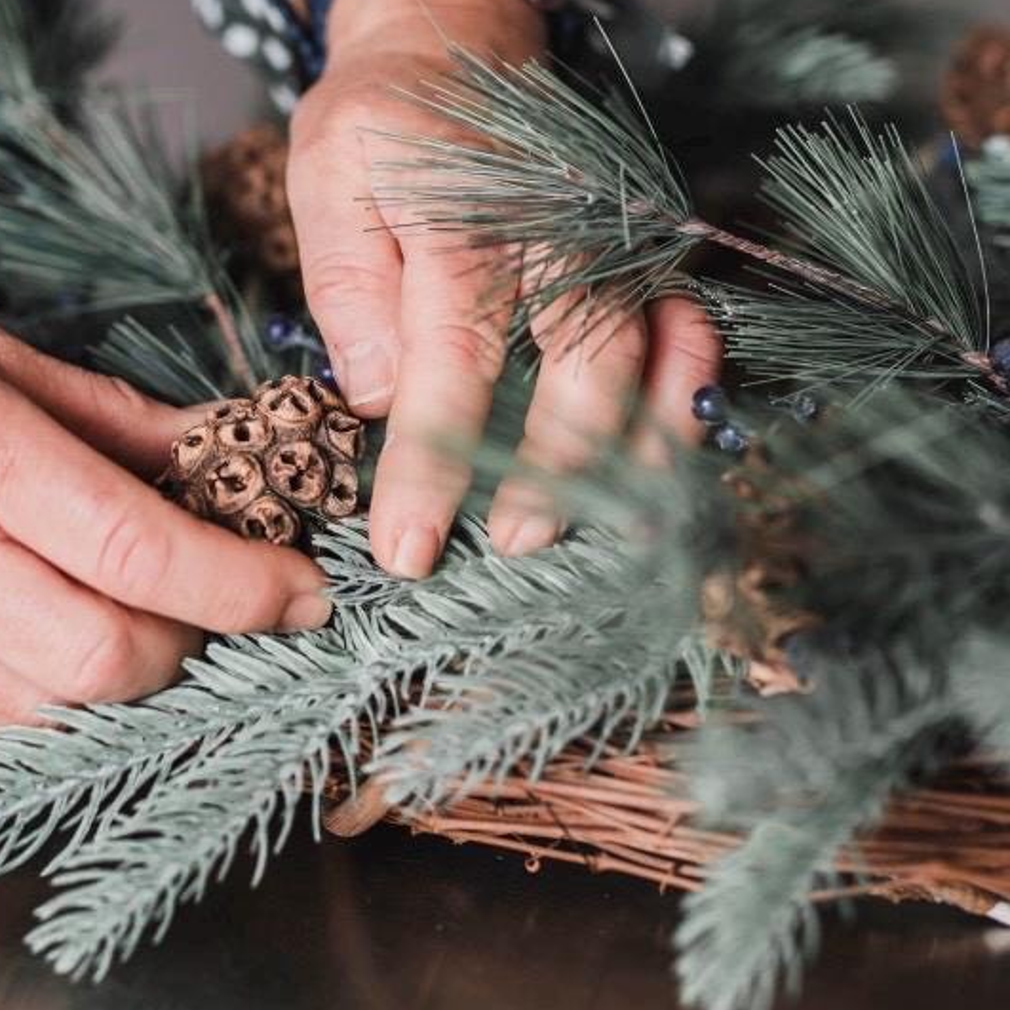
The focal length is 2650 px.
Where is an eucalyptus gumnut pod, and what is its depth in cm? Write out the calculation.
Position in the image: (269, 461)
Edge pixels: (162, 487), (362, 440)
Size in pixels = √((362 - 162)² + (487 - 440)²) = 205 px
Actual size ≈ 4.3 cm
Distance = focal length × actual size / size in pixels = 2650 × 4.3 / 205 = 55.6 cm
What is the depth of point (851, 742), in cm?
44.1
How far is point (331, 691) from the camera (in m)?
0.52
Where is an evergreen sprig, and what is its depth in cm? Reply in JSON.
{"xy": [217, 750], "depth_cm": 52.7}
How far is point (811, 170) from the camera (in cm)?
54.9
